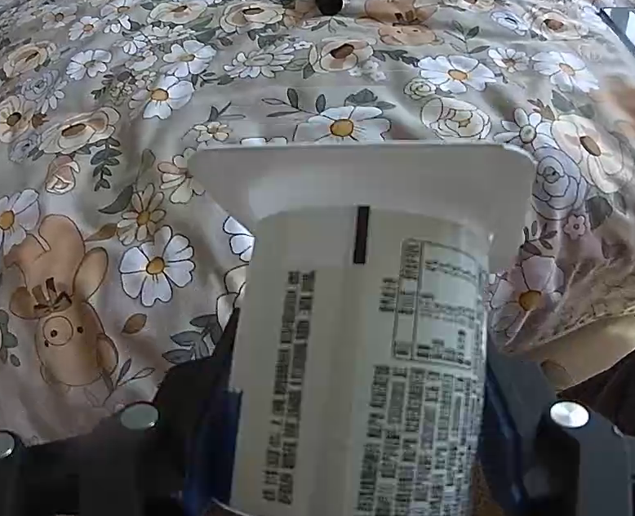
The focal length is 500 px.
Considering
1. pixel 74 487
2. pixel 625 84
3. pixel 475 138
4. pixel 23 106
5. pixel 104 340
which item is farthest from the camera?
pixel 23 106

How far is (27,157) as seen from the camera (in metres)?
0.467

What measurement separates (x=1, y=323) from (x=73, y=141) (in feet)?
0.696

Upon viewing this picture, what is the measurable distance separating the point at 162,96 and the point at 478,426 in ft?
1.643

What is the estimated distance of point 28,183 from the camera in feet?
1.449

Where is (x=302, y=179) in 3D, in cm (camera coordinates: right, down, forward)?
(-0.3, -1.3, 8.1)

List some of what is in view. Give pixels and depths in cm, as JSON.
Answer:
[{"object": "floral bedspread", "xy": [109, 79], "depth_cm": 53.3}, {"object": "white yogurt cup", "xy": [366, 348], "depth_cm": 7.3}]

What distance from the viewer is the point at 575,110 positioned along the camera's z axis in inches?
17.31

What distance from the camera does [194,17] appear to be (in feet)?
1.960

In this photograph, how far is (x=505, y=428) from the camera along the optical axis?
7.5 cm

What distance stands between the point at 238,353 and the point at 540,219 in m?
0.369

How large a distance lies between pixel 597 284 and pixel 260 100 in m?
0.408

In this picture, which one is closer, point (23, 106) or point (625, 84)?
point (625, 84)

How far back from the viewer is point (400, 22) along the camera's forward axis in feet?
1.826

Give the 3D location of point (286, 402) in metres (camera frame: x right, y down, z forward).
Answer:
(-0.005, 0.022, 0.074)

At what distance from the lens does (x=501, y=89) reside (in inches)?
17.69

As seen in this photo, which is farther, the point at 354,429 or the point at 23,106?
the point at 23,106

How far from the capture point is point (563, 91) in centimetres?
45.1
